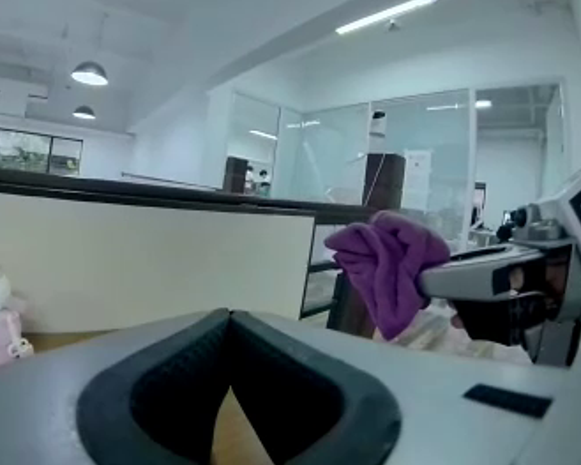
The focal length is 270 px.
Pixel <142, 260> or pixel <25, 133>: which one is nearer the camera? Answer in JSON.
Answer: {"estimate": "pixel <142, 260>"}
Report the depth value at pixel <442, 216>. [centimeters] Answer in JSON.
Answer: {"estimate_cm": 291}
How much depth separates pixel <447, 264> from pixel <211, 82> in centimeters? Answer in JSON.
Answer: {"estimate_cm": 244}
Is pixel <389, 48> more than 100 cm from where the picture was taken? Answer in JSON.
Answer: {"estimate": true}
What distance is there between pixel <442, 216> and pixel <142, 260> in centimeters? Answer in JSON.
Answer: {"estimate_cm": 315}
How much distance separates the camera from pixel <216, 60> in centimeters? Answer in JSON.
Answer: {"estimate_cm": 233}
